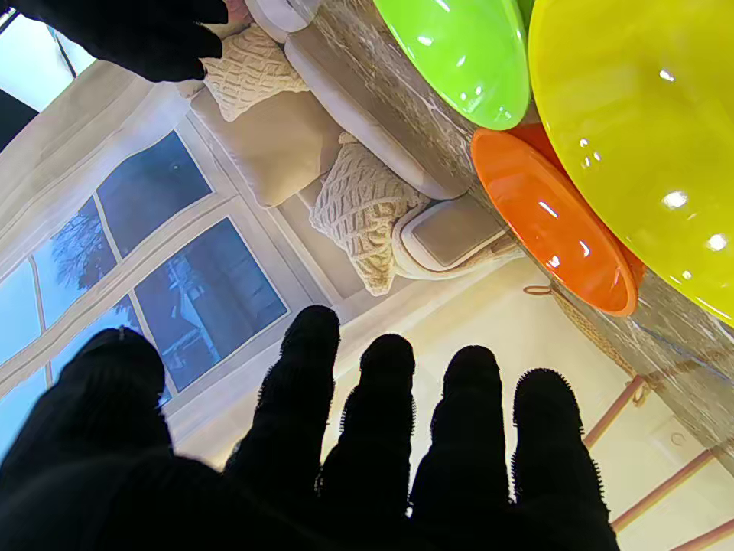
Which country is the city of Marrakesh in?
Marrakesh is in Morocco.
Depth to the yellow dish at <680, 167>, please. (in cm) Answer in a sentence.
The camera's distance to the yellow dish at <680, 167> comes out to 16.7 cm.
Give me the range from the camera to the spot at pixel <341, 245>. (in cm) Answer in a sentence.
The spot at pixel <341, 245> is at a depth of 63.1 cm.
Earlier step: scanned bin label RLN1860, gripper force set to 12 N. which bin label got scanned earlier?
The scanned bin label was RLN1860.
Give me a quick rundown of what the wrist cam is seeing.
Black gripper fingers reach in from the bottom, with another dark shape at the top left. Shiny, brightly coloured dishes sit on a brown, marbled-looking surface at the upper right. Behind them is a backdrop of a window with a blue view, beige cushions and knitted pillows.
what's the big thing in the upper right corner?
It's a shiny yellow dish.
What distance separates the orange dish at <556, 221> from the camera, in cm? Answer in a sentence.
From the lens, the orange dish at <556, 221> is about 30.6 cm away.
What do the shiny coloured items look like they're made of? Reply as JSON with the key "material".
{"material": "plastic"}
